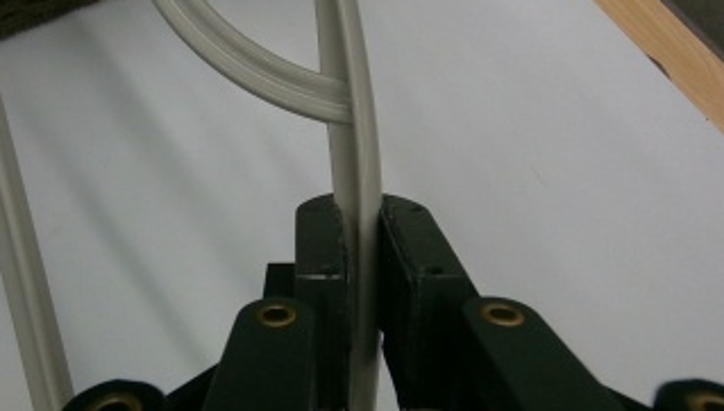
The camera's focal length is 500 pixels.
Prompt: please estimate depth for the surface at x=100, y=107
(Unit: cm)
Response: approximately 27.0 cm

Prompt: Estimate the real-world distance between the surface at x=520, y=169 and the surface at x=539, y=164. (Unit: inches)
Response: approximately 0.6 in

